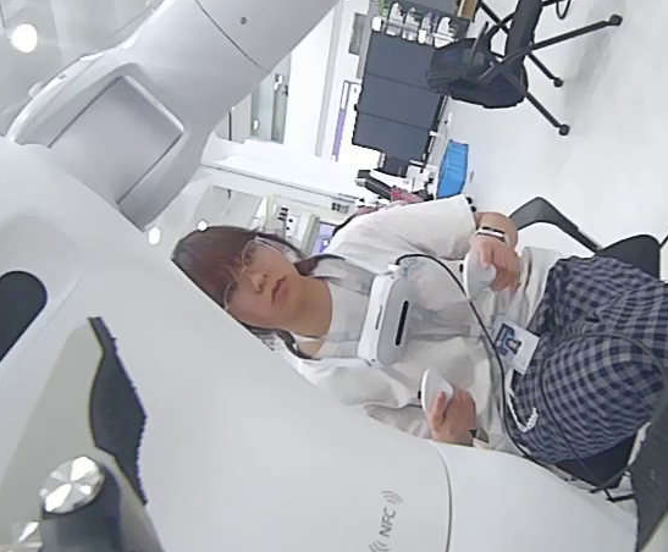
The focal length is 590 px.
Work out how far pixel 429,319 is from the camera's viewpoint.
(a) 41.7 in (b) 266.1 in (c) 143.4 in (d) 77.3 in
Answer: (a) 41.7 in
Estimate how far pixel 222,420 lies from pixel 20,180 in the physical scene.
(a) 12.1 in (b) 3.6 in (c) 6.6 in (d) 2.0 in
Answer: (c) 6.6 in
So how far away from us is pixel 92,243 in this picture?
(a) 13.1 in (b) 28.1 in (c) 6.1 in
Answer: (a) 13.1 in
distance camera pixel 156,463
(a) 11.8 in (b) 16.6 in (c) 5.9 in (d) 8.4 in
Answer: (a) 11.8 in
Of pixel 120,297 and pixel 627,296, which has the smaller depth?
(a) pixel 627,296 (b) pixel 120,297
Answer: (b) pixel 120,297
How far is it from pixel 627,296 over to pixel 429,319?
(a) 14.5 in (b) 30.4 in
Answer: (a) 14.5 in
